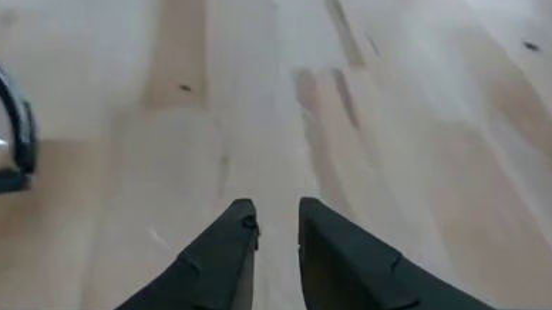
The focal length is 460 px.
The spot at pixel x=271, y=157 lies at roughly 20.3cm from the camera.
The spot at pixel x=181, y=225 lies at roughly 17.2cm from the camera.
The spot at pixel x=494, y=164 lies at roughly 21.7cm from the camera.
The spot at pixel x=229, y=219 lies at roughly 9.2cm from the camera.
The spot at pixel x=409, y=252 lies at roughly 17.9cm from the camera.
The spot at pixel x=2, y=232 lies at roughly 16.0cm from the camera.
